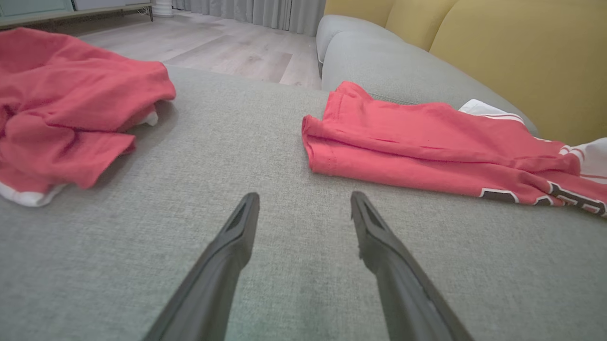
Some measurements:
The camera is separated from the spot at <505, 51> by 83.4 centimeters.
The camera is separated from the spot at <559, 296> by 14.3 centimeters.
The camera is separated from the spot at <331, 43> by 129.9 centimeters.
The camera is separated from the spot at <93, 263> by 11.7 centimeters.
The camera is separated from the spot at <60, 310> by 10.0 centimeters.
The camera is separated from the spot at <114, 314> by 10.4 centimeters.
